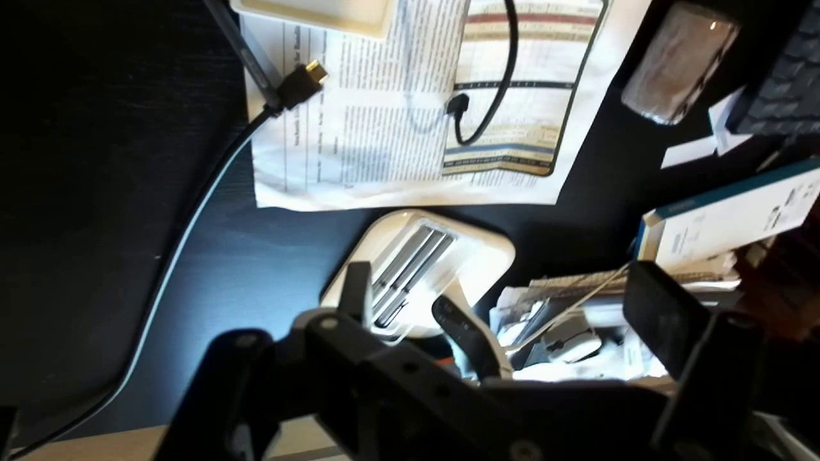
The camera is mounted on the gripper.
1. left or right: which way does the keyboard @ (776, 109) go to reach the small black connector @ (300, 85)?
left
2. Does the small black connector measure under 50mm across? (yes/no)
yes
